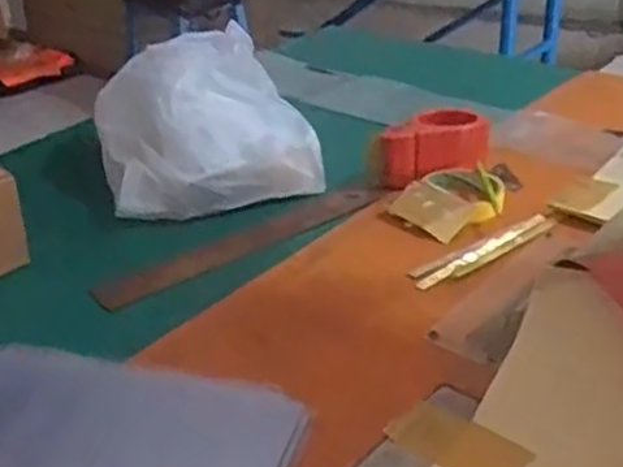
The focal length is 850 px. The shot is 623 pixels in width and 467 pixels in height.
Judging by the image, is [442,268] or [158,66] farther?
[158,66]

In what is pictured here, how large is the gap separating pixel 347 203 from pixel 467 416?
371mm

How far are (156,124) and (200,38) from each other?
0.124 meters

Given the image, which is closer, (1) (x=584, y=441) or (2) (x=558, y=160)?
(1) (x=584, y=441)

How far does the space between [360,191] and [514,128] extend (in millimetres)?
266

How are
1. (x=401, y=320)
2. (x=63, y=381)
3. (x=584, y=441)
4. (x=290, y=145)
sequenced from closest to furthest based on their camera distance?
1. (x=584, y=441)
2. (x=63, y=381)
3. (x=401, y=320)
4. (x=290, y=145)

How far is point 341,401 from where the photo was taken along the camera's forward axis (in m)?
0.673

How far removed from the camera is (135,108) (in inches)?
39.05

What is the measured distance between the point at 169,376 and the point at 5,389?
125mm

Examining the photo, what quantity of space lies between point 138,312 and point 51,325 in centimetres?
11.5

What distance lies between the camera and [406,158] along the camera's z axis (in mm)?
958

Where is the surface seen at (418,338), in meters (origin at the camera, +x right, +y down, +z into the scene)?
(0.091, 0.091, 0.736)

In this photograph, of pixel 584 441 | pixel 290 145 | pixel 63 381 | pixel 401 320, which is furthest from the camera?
pixel 290 145

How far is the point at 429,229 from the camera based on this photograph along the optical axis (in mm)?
871

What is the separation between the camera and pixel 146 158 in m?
0.921

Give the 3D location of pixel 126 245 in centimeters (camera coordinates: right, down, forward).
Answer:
(-21.6, 1.4, 97.8)

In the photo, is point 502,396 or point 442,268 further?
point 442,268

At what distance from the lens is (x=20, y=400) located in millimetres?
620

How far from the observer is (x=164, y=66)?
974mm

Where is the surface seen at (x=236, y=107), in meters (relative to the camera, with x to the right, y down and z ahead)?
(-0.083, -0.139, 0.927)

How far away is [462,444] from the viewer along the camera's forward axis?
23.71 inches

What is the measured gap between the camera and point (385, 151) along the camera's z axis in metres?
0.962

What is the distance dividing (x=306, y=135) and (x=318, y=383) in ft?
1.124
